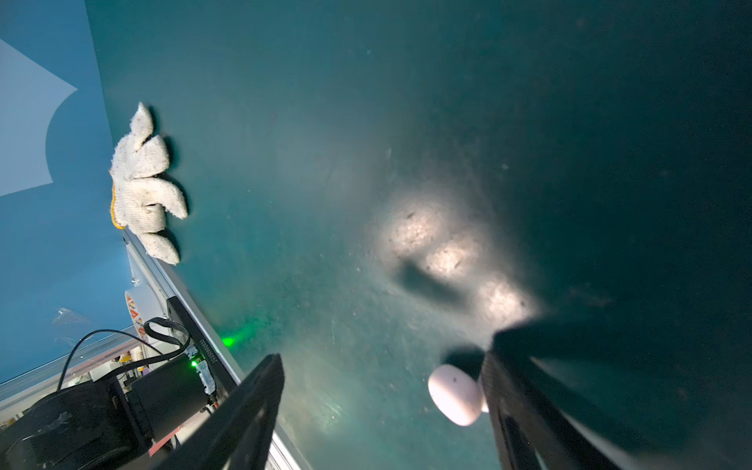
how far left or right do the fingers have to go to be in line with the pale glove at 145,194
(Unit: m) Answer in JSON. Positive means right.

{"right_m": -0.238}

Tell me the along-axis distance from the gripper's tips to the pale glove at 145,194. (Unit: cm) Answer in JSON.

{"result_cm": 19.1}

